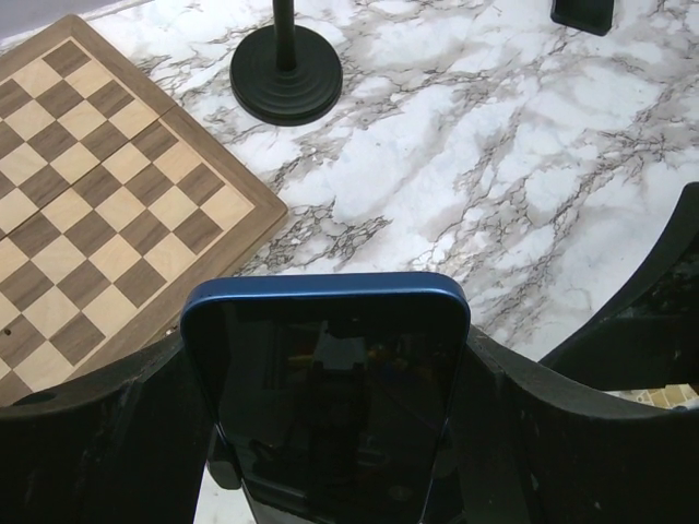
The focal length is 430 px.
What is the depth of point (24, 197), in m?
0.349
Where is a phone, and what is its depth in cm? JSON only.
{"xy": [326, 371], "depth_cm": 12.1}
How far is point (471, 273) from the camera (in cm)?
40.0
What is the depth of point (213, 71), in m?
0.427
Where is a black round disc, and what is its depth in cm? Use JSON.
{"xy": [280, 97], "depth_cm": 41.0}
